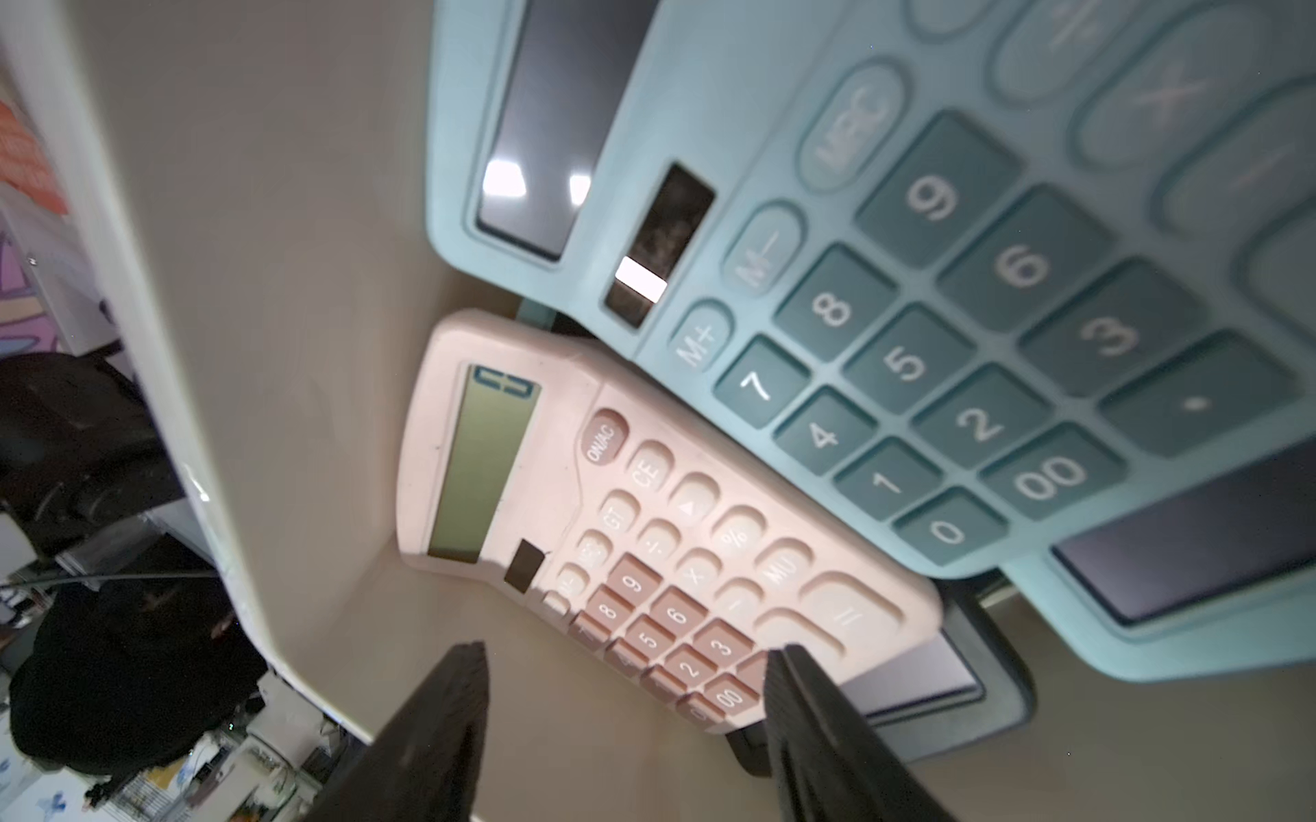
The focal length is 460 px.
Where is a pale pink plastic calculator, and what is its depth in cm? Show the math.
Pixel: (573, 494)
Endpoints: (411, 403), (875, 665)
Size in the image = sqrt((875 - 411)**2 + (665 - 403)**2) = 533 px
True size ~ 14.4 cm
Distance from the camera = focal length * true size / size in the image = 460 * 14.4 / 533 = 12.4 cm
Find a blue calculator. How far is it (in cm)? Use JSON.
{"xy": [939, 232], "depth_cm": 7.4}
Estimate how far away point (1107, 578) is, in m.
0.095
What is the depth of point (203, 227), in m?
0.065
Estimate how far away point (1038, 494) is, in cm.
8.9
